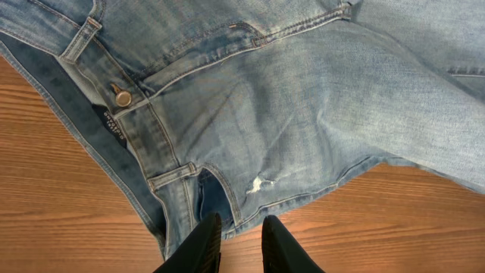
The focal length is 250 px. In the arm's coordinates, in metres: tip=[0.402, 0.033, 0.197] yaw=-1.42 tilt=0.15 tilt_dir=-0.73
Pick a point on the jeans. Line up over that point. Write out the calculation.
Jeans: at (233, 101)
Where the gripper would land: (222, 104)
Error right in the image: about 0.011 m
Error up in the image: about 0.002 m
Image right, in the arm's axes = (cos(yaw), sin(yaw)) = (cos(-1.42), sin(-1.42)) = (0.150, -0.989)
Image up, in the arm's axes = (-sin(yaw), cos(yaw)) = (0.989, 0.150)
Move = error right * image right + error up * image up = 0.011 * (0.150, -0.989) + 0.002 * (0.989, 0.150) = (0.004, -0.011) m
New position = tip + move = (0.402, 0.033) + (0.004, -0.011) = (0.406, 0.022) m
Distance to move = sqrt(0.004^2 + (-0.011)^2) = 0.012 m
Already lined up (within 0.02 m)? 0.012 < 0.02, so yes
